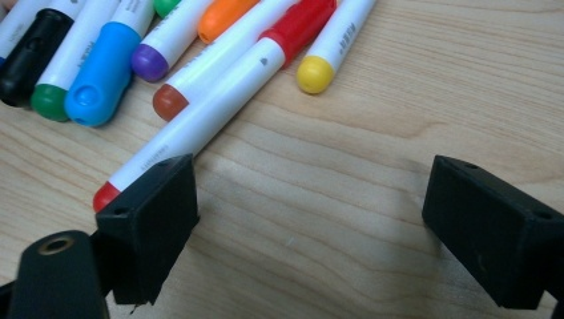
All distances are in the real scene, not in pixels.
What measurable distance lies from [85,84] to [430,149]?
0.137 metres

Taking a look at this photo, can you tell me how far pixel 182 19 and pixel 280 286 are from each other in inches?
4.75

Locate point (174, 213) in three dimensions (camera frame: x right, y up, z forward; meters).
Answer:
(-0.028, -0.014, 0.075)

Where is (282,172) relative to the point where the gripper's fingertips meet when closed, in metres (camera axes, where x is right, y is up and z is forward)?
(-0.008, 0.002, -0.002)

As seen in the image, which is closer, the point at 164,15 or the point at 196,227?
the point at 196,227

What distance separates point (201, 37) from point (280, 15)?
0.126 feet

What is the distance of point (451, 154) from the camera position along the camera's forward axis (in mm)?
113

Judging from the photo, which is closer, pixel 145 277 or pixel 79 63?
pixel 145 277

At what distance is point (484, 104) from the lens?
124mm

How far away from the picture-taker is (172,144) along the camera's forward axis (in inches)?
4.06

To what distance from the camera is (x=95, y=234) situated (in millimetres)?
62

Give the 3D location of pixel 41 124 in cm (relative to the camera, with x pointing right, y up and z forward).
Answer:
(-10.1, 1.5, 12.1)

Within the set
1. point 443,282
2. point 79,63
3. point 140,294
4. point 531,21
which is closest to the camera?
point 140,294

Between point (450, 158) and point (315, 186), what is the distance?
4.5 centimetres

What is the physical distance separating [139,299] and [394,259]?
76 mm

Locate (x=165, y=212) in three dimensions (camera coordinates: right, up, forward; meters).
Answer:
(-0.029, -0.013, 0.071)

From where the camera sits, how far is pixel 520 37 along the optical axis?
0.465ft

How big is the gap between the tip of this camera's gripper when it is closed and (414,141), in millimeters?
47

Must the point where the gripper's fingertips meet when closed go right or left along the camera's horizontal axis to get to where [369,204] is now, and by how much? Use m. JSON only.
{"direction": "right", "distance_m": 0.023}

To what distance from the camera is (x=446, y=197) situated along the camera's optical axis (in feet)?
0.261

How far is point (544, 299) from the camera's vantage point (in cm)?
7.9

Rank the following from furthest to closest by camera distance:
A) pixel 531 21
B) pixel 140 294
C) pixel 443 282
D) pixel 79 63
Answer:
pixel 531 21
pixel 79 63
pixel 443 282
pixel 140 294

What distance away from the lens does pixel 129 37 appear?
126 mm

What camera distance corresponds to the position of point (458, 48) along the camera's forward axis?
0.456ft

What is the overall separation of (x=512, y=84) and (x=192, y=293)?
0.157m

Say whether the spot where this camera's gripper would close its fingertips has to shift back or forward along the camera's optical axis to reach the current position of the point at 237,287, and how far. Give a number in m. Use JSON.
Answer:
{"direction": "back", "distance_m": 0.020}

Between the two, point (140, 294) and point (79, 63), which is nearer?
point (140, 294)
